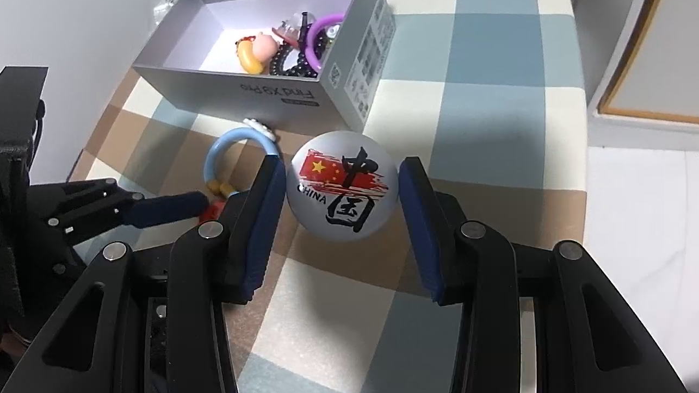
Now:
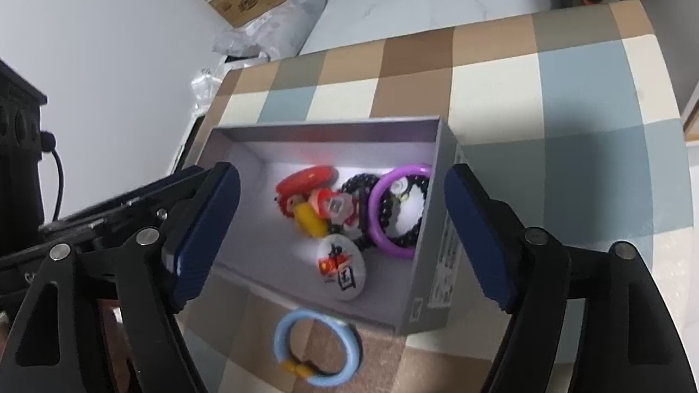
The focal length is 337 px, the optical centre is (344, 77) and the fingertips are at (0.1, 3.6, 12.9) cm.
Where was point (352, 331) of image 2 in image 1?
[276, 149]
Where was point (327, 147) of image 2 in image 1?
[280, 1]
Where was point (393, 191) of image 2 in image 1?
[327, 34]
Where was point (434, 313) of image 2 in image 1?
[349, 106]
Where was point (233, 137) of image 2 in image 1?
out of view
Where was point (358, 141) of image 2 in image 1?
out of view
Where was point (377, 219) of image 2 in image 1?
[312, 47]
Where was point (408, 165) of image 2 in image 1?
[341, 12]
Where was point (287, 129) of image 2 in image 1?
out of view
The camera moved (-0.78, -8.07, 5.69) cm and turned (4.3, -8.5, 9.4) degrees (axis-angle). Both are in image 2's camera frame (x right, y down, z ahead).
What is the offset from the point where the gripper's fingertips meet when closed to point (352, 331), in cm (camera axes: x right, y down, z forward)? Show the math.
Match in image 1: (276, 149)
Lens distortion: too large to triangulate
Estimated depth ≈ 15.6 cm
Right of the camera ≈ 0.5 cm
Down from the camera ≈ 14.9 cm
Offset = (right, down, depth) - fingertips = (0.5, 14.9, 15.6) - (0.1, 3.6, 12.9) = (0.4, 11.3, 2.7) cm
Is that point where the fingertips would close? no
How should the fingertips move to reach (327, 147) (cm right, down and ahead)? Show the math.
Match in image 1: (280, 1)
Lens distortion: small
Without the rotation = (280, 1) rotated by (-4.3, 8.5, -9.4) degrees = (322, 35)
Parallax in y = 35 - 147 = -112 px
Pixels from centre = 35 - 77 = -42 px
Depth = (focal length · move down - pixels from centre · move ahead) / parallax = (337 · (-8.07) - (-42) · 5.69) / (-112) = (-2719.59 - (-238.98)) / (-112) = -2480.61 / (-112) = 22.1 cm
Right of the camera = (x - centre x) · depth / focal length = (327 - 344) · 22.1 / 337 = -1.1 cm
Down from the camera = (y - centre y) · depth / focal length = (147 - 77) · 22.1 / 337 = 4.6 cm
Offset = (right, down, depth) - fingertips = (-1.1, 4.6, 22.1) - (0.1, 3.6, 12.9) = (-1.2, 1.0, 9.2) cm
Is that point where the fingertips would close? no
